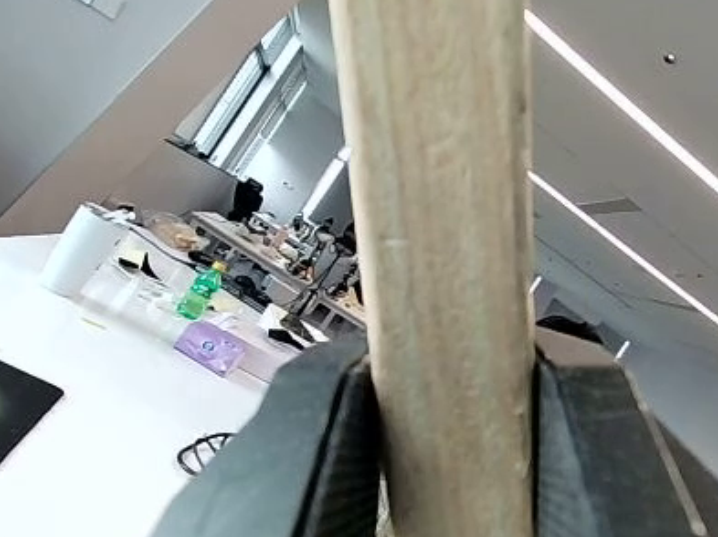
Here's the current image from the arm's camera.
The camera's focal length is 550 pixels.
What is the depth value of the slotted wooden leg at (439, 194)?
7 centimeters
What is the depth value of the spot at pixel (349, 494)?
7 centimeters
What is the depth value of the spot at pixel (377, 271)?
7 centimeters
